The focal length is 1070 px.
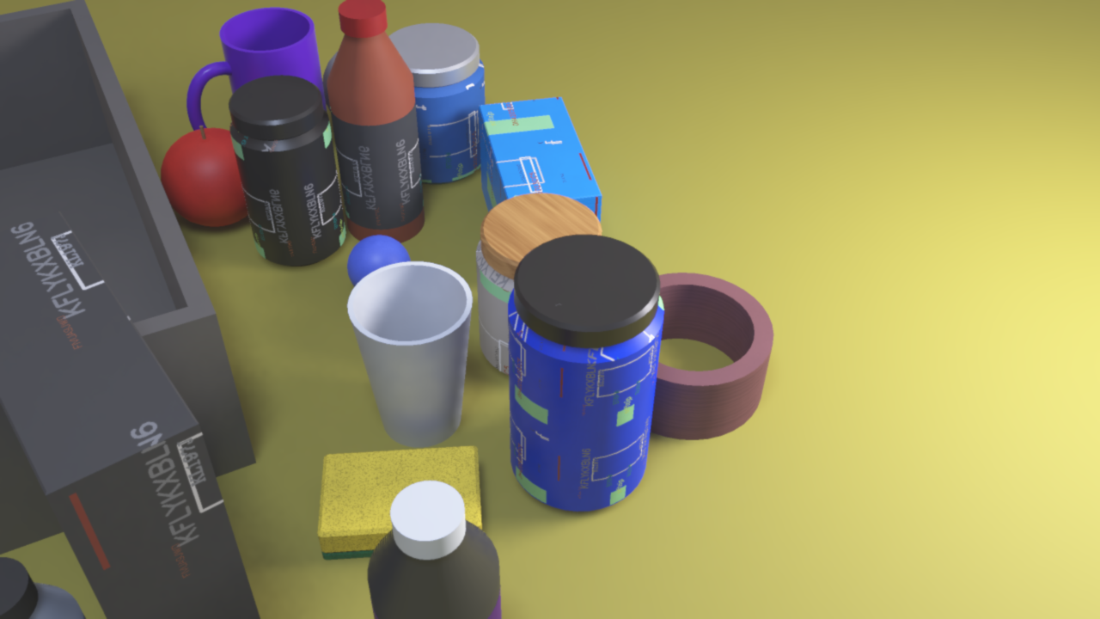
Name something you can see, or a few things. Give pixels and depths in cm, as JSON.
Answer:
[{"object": "sponge", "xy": [375, 488], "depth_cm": 58.7}, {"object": "jar", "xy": [583, 370], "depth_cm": 52.3}]

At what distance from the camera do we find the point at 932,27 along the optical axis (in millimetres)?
1028

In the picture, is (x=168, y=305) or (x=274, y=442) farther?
(x=168, y=305)

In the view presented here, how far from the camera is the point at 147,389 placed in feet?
1.294

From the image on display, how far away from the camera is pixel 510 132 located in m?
0.752

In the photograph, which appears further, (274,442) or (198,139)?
(198,139)

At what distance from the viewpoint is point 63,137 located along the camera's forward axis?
84.0 centimetres

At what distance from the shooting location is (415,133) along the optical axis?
738mm

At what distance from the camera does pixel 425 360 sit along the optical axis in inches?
22.81

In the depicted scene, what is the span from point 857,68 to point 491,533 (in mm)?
594

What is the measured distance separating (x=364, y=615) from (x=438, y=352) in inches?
5.59

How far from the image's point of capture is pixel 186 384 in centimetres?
56.8

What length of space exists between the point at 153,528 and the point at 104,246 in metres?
0.425

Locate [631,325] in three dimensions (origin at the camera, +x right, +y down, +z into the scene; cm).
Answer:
(3.9, 0.8, 51.5)

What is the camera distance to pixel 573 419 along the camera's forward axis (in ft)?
1.798

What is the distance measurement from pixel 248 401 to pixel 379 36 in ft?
0.802

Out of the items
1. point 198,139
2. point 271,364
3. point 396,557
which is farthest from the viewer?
point 198,139

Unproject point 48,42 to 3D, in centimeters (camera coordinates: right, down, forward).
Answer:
(-36.9, -19.6, 79.0)
